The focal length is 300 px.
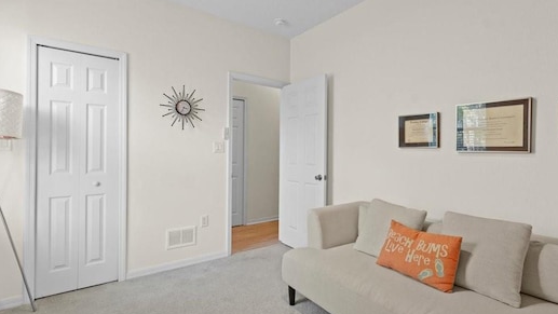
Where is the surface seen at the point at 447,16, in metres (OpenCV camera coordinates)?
(1.33, -1.10, 2.33)

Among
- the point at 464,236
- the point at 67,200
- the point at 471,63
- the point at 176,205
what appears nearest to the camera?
the point at 464,236

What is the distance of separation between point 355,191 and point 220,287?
1.61 metres

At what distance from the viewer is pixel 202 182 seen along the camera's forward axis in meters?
3.36

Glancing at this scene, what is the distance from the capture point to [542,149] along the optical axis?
1.83m

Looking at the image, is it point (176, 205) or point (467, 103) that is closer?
point (467, 103)

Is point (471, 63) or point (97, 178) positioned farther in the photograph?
point (97, 178)

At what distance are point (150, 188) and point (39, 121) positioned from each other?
1.04m

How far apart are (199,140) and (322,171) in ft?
4.60

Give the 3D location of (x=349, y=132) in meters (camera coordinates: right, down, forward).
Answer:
(0.76, -0.27, 3.21)

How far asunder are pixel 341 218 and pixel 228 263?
1.43 metres

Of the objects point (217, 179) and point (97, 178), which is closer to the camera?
point (97, 178)

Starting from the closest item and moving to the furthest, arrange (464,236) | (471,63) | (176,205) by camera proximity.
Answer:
(464,236) < (471,63) < (176,205)

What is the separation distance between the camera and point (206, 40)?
3.37 meters

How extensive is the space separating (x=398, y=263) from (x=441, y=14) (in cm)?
195

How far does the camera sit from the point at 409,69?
8.54ft

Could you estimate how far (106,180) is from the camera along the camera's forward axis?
2802mm

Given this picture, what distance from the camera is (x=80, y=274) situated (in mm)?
2685

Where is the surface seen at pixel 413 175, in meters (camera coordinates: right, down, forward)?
(1.18, 0.16, 2.57)

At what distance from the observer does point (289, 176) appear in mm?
3864

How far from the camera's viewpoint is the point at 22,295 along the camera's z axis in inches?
95.6

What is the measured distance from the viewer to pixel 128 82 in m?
2.89

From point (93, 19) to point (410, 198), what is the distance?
3.22m
